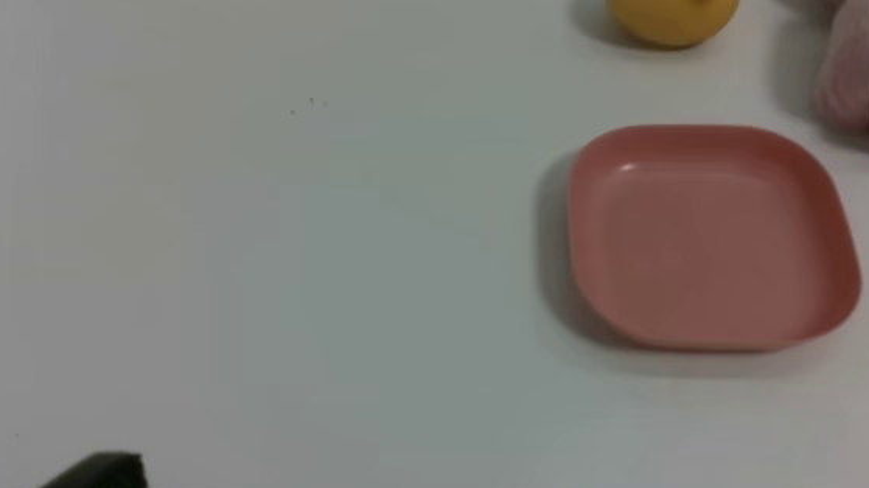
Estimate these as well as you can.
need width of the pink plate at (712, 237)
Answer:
13.2 centimetres
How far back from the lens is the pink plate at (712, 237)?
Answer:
46.5 centimetres
